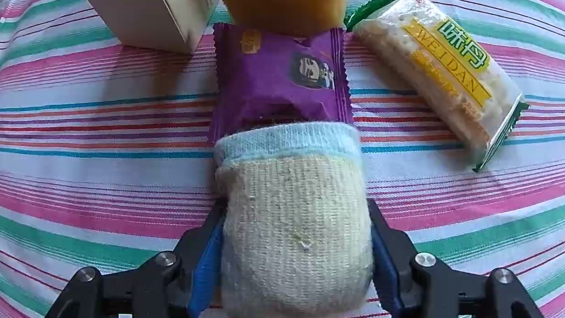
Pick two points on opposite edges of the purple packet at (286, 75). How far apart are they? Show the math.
Actual size ≈ 5.7 cm
Edge pixels: (218, 82), (345, 70)
Size in the image = √((345 - 218)² + (82 - 70)²) = 128 px
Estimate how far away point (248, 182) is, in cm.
9.4
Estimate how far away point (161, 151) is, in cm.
12.8
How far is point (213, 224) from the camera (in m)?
0.10
